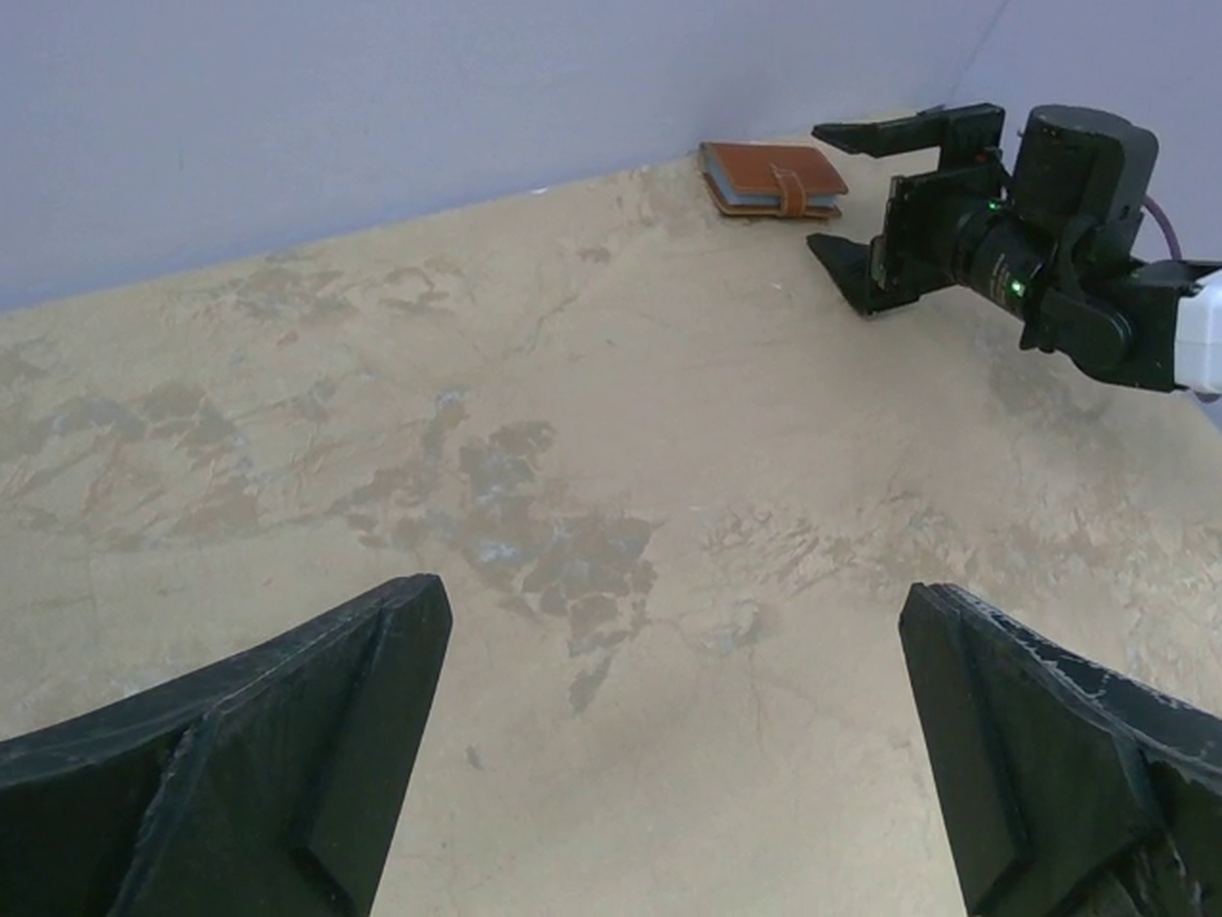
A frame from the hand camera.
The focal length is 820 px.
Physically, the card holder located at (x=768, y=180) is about five inches in length.
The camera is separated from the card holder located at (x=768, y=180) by twenty-five inches.
